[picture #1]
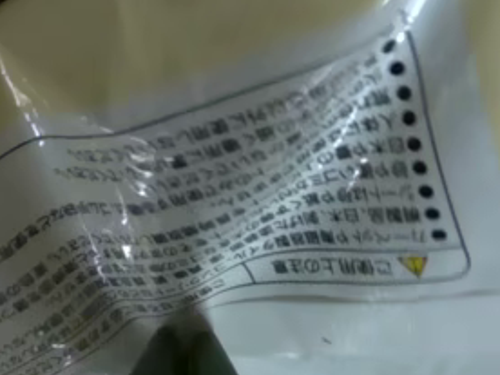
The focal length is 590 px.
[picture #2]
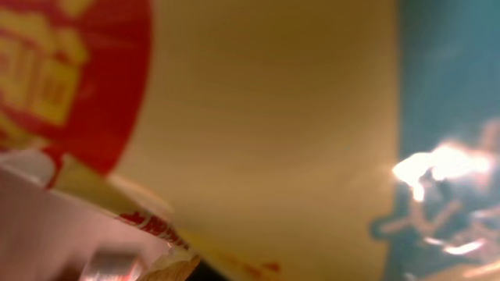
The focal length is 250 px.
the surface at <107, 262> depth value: 279 mm
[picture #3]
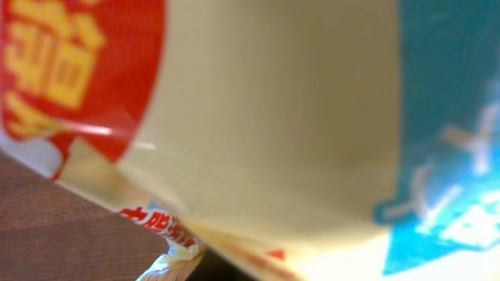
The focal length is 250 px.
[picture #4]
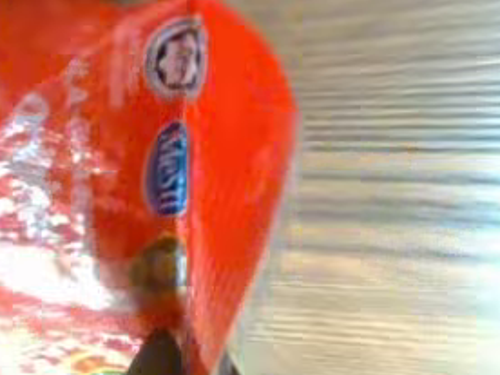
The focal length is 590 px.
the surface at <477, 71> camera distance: 115 mm
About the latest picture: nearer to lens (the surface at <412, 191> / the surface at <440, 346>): The surface at <412, 191>
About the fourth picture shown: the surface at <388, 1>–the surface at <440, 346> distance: 89 mm
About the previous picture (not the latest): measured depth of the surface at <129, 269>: 211 mm
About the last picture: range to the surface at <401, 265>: 144 mm
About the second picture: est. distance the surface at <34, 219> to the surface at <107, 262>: 86 mm
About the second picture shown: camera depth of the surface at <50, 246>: 272 mm
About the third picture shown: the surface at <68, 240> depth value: 216 mm
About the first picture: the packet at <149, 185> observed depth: 83 mm
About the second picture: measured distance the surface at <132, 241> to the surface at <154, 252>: 27 mm
